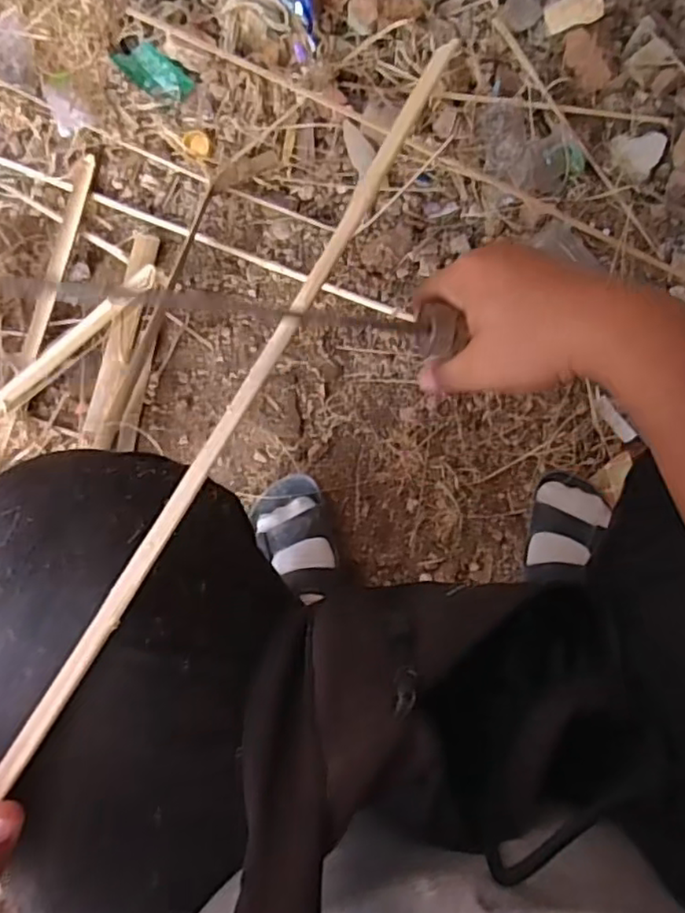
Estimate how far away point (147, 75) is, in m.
0.880
